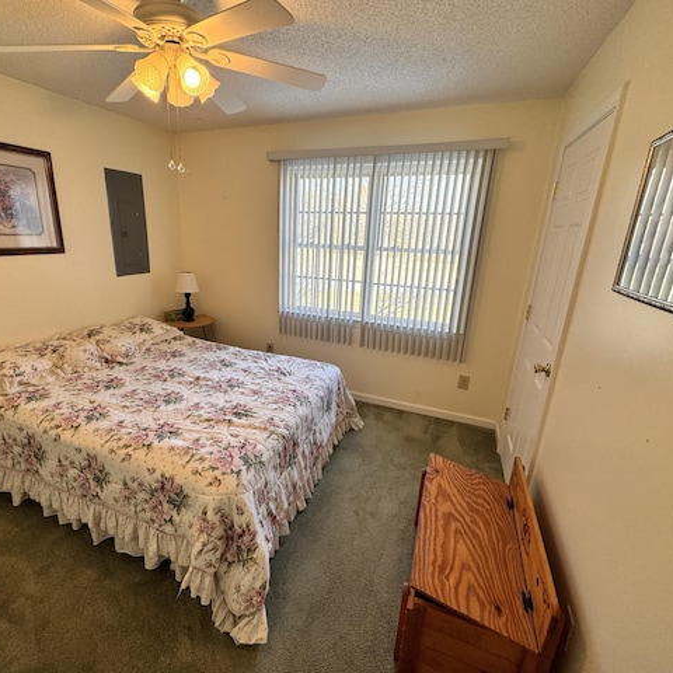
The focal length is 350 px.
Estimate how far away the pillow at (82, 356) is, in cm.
240.9
